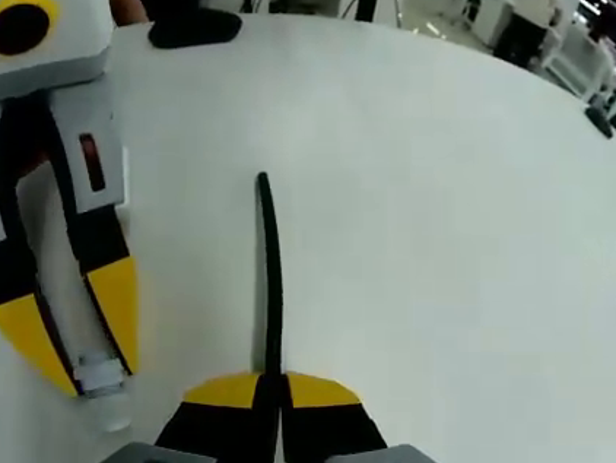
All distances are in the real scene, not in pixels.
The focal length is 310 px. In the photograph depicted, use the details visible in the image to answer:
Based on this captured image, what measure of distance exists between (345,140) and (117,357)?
0.619 feet

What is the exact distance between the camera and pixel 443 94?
28.0cm

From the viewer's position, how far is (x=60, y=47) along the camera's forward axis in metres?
0.06

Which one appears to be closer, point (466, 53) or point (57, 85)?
point (57, 85)

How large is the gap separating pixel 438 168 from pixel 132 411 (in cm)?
23.7

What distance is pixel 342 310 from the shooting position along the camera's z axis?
144mm

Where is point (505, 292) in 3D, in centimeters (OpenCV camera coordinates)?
(12.8, 3.9, 16.6)

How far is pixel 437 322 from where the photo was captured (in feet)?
0.49

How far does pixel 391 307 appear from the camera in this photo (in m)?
0.15

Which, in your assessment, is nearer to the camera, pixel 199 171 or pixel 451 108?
pixel 199 171

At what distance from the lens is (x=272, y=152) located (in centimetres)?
19.0

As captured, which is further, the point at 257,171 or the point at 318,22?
the point at 318,22

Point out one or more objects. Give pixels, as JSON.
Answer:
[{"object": "cable gland", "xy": [104, 392]}]

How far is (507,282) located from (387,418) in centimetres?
11.7

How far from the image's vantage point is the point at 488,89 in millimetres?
324

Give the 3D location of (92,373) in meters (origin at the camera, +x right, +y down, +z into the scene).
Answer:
(-0.080, 0.056, 0.088)

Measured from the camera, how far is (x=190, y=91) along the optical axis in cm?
21.4

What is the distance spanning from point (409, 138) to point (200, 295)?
0.19 m
